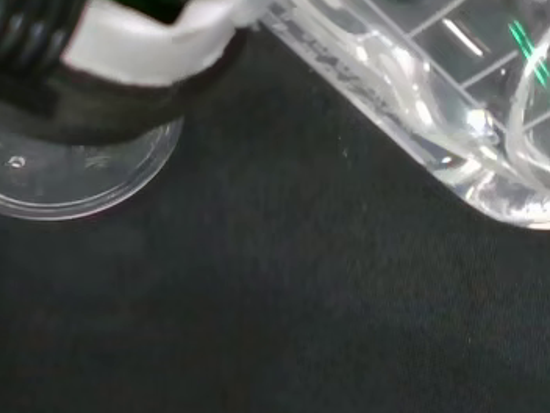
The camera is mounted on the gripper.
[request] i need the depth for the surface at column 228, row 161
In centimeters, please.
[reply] 24.2 cm
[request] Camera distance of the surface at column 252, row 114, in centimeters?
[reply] 24.8 cm
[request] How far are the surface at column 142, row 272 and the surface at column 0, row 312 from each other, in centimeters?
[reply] 3.3 cm
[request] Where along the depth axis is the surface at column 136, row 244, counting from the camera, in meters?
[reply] 0.231 m
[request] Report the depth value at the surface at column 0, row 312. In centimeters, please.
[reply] 22.3 cm
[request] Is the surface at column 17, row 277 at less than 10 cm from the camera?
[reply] No
